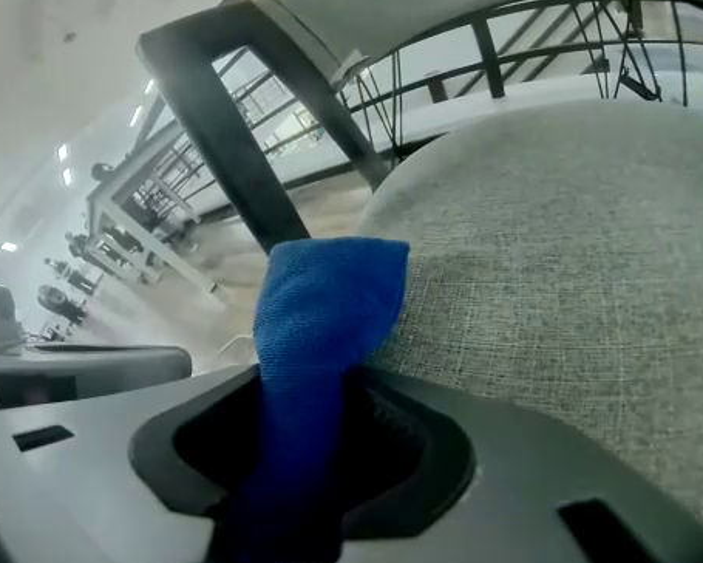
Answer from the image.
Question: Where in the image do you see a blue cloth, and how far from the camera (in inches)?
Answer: (317,337), 3.6 in

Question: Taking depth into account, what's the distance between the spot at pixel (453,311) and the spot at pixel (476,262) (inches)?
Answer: 1.2

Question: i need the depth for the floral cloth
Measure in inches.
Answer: No floral cloth in this image.

